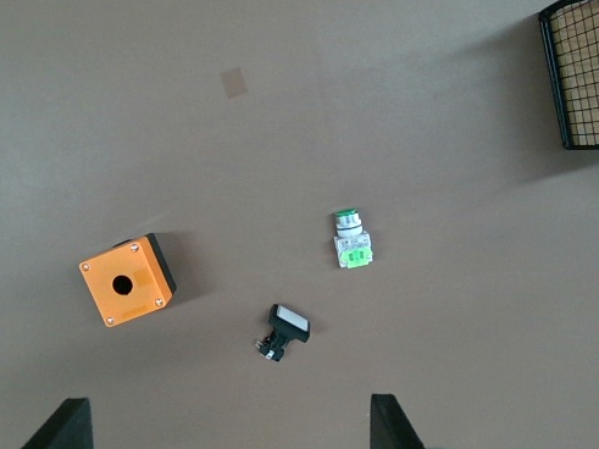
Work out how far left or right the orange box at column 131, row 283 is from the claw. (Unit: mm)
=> My estimate is 133 mm left.
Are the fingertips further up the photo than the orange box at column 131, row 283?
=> No.
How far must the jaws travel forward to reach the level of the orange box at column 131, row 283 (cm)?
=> The orange box at column 131, row 283 is 34 cm ahead.
